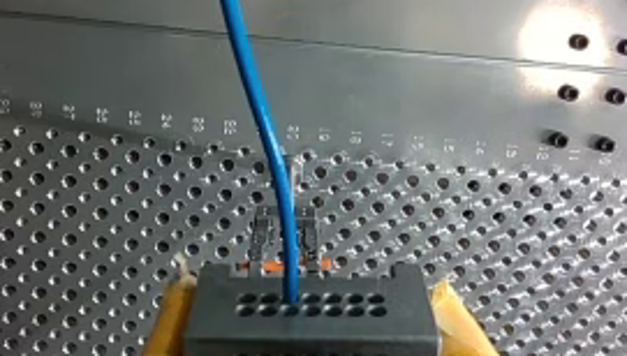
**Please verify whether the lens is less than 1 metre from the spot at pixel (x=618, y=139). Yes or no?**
yes

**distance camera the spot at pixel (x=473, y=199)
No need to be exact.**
0.46 metres

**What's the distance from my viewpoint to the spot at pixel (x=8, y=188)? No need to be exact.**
0.44 metres

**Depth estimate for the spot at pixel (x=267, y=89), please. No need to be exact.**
0.43 metres

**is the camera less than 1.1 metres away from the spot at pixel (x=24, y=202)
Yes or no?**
yes

